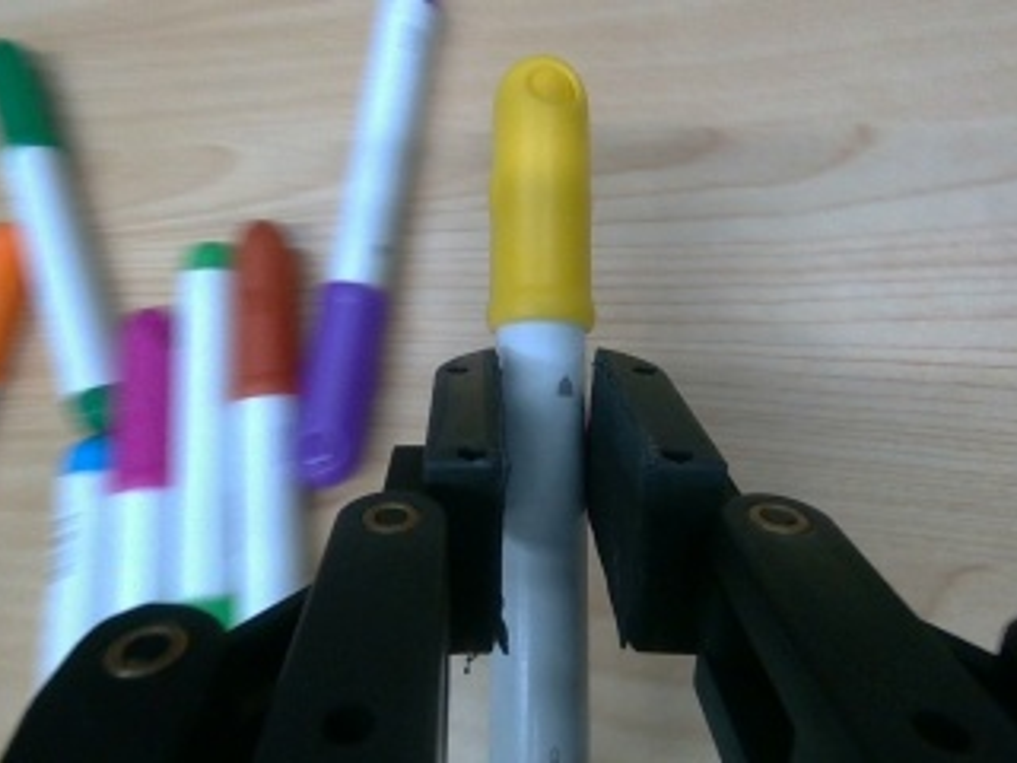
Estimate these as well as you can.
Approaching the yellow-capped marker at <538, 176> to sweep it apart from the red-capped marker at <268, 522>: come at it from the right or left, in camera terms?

left

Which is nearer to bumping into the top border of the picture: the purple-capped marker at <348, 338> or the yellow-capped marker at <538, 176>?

the yellow-capped marker

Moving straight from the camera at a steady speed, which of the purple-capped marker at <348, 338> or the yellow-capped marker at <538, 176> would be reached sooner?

the yellow-capped marker

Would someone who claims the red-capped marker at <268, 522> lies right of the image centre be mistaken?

yes

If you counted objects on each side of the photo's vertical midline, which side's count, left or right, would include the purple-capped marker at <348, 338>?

left

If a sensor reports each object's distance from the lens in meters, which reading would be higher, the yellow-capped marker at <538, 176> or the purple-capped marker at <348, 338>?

the purple-capped marker

